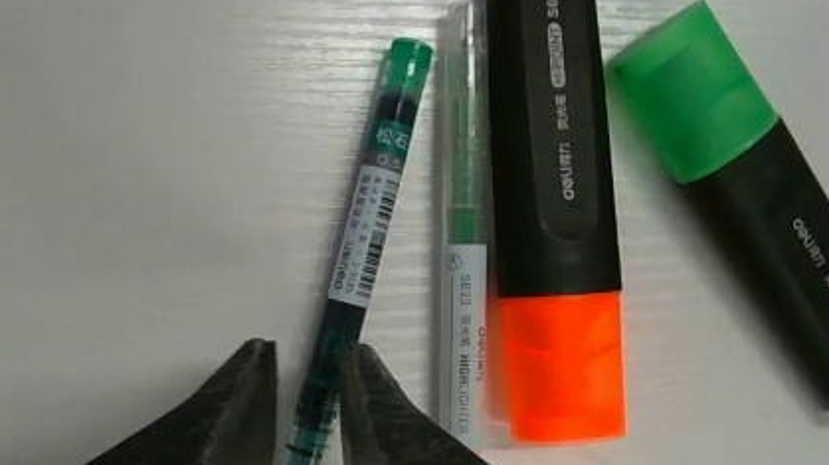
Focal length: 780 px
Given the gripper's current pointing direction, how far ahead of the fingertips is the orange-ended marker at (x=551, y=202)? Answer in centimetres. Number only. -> 3.3
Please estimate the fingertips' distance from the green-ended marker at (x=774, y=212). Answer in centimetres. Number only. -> 10.9
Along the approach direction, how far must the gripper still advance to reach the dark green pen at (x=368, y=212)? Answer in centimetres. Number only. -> 3.4
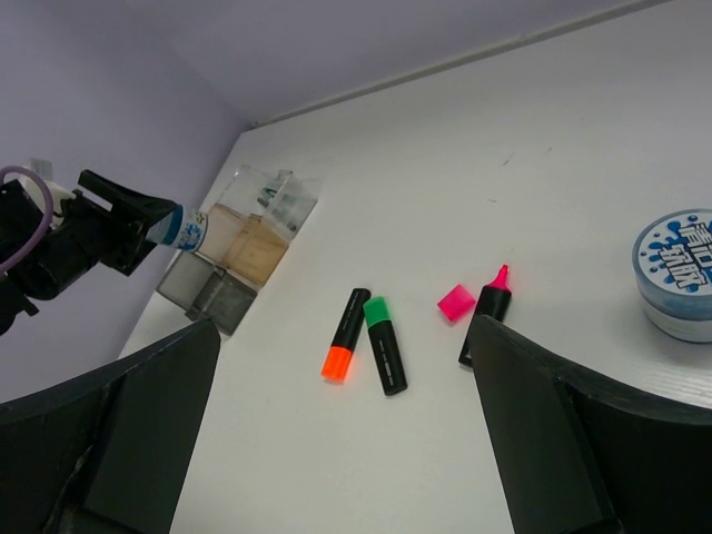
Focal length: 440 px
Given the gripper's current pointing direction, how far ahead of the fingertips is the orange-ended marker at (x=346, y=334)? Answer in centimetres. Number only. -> 16.8
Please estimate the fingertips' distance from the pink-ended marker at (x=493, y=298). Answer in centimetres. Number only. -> 26.6
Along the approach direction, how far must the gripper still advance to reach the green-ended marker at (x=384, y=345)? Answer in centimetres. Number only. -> 13.9
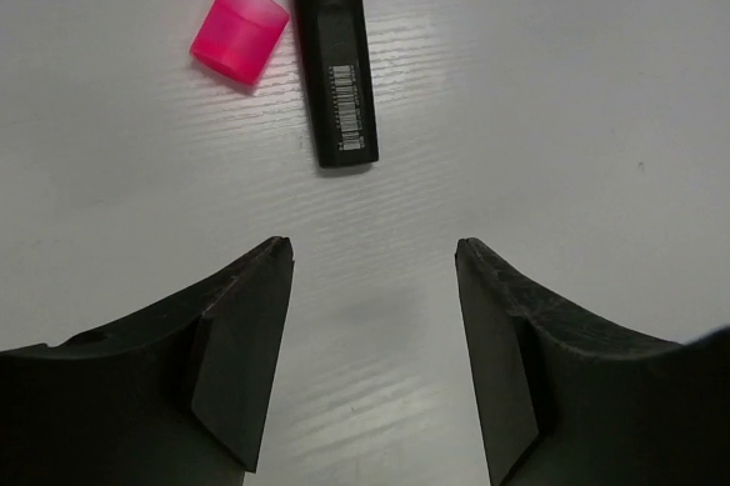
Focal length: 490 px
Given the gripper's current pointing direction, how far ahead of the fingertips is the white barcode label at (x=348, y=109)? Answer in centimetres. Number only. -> 6.0
